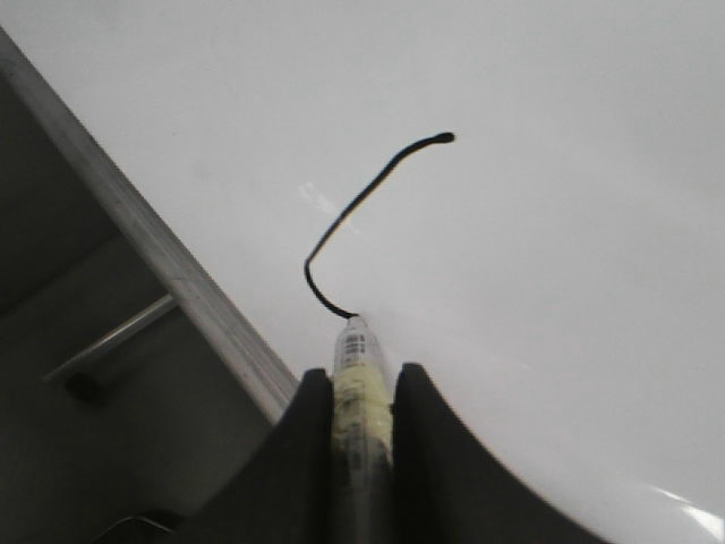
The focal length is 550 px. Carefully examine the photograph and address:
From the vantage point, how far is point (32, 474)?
1.11 m

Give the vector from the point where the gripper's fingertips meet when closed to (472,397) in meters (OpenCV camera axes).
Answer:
(0.036, 0.015, 0.074)

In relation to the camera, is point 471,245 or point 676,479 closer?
point 676,479

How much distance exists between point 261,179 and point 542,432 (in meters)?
0.15

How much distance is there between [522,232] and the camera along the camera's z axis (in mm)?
183

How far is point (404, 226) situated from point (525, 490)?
13.8 centimetres

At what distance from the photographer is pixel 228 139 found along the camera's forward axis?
0.25m

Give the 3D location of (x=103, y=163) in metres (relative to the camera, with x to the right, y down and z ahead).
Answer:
(-0.134, -0.049, 0.284)

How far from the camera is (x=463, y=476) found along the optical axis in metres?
0.07

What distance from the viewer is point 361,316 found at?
211 mm

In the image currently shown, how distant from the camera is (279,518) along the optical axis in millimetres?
65

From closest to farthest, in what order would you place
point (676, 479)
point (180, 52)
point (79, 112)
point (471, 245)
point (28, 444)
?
point (676, 479) < point (471, 245) < point (180, 52) < point (79, 112) < point (28, 444)

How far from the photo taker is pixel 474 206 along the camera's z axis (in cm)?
19.1

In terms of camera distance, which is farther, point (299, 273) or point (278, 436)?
point (299, 273)

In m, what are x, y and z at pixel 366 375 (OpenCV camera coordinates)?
(0.000, 0.024, 0.114)

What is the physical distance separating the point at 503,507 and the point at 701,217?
132 mm

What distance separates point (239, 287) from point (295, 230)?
3.6 centimetres

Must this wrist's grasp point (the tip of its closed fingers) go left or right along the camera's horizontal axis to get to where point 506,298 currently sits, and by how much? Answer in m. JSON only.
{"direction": "right", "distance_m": 0.046}

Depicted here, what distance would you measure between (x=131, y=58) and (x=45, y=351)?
1.15 metres

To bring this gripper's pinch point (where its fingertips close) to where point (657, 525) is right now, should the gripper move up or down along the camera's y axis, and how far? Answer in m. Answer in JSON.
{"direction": "down", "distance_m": 0.045}

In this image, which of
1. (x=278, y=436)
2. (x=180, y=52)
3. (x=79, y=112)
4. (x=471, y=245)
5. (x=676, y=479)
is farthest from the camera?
(x=79, y=112)

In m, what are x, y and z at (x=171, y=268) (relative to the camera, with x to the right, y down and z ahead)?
(-0.088, 0.003, 0.251)

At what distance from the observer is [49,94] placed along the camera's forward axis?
12.27 inches

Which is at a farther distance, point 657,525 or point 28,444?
point 28,444

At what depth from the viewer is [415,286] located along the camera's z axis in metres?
0.20

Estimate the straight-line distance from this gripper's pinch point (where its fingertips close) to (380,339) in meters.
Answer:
0.09
